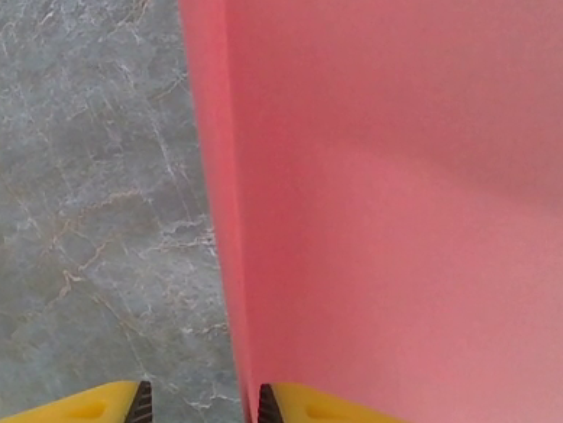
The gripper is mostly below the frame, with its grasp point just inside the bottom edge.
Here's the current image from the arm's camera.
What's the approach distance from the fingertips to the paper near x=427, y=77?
Around 2.0in forward.
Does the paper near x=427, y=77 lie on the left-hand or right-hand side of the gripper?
Looks like right.
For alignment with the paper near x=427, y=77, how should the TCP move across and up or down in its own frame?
Move the gripper 1.9in right and 1.7in up.
